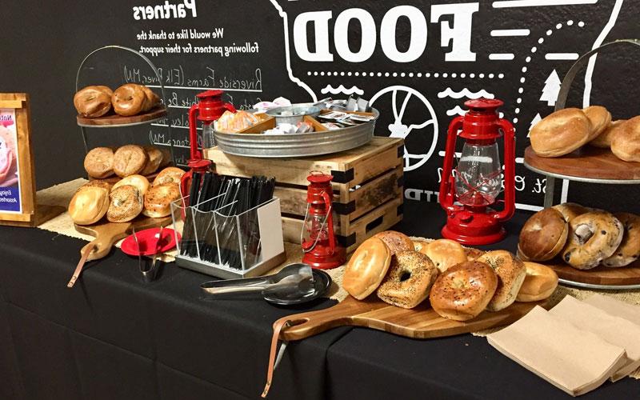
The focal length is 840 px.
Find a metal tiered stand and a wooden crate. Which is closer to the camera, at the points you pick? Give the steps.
Metal tiered stand: pixel (118, 118), depth: about 233.8 cm
Wooden crate: pixel (350, 185), depth: about 190.5 cm
Compare the depths: 190.5 < 233.8
Closer to the camera: wooden crate
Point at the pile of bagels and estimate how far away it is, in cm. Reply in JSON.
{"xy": [443, 275], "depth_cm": 164.3}
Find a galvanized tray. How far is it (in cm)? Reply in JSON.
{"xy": [297, 142], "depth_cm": 188.8}
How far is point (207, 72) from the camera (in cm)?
281.2
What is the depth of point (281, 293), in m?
1.758
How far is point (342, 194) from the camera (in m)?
1.889
